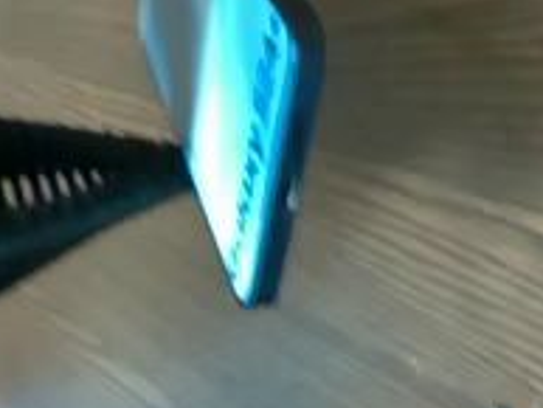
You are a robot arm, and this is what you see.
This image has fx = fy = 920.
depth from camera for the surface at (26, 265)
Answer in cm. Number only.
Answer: 23.4
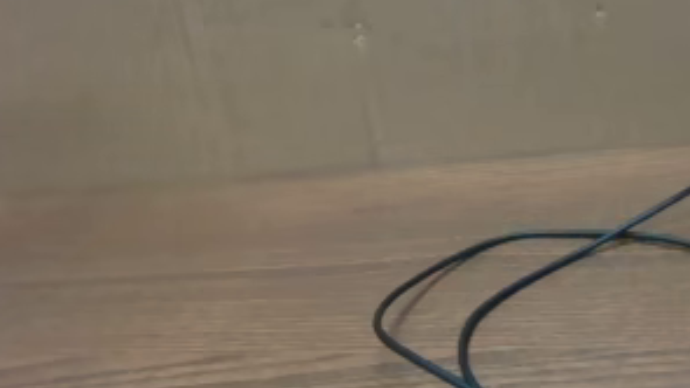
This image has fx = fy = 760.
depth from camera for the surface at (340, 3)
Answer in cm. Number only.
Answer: 61.2
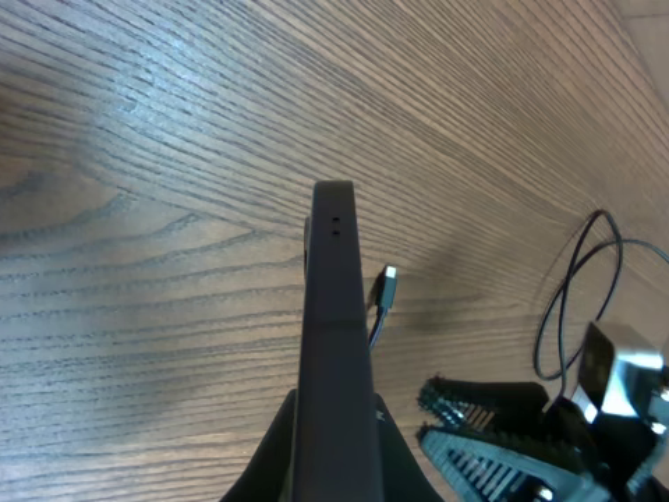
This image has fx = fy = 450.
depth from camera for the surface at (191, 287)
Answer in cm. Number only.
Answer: 21.9
